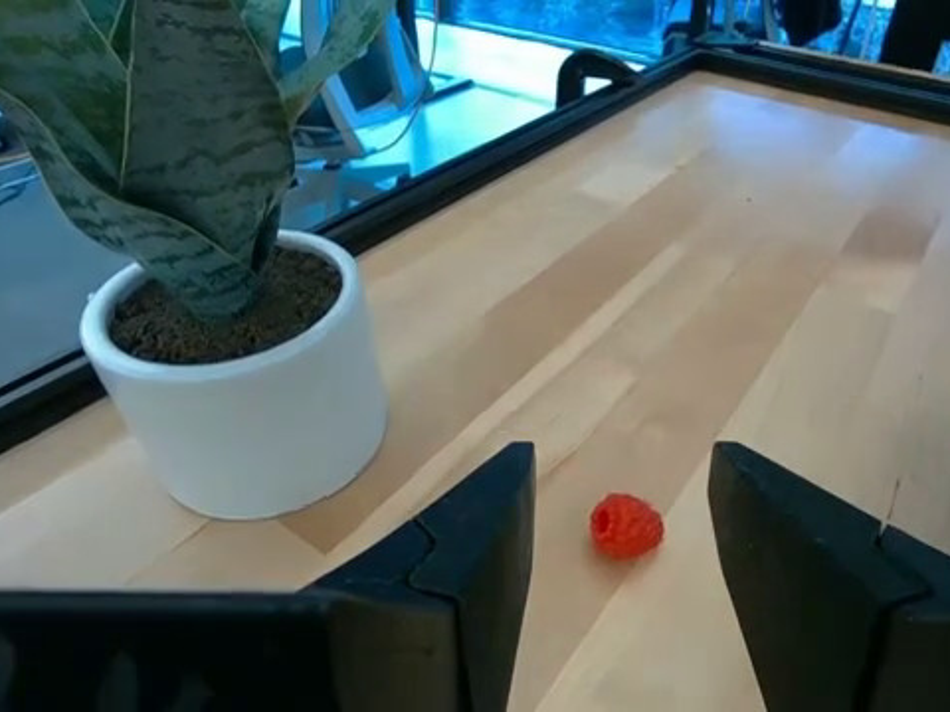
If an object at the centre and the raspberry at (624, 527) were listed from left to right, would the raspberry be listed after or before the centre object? After
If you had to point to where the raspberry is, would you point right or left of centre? Right
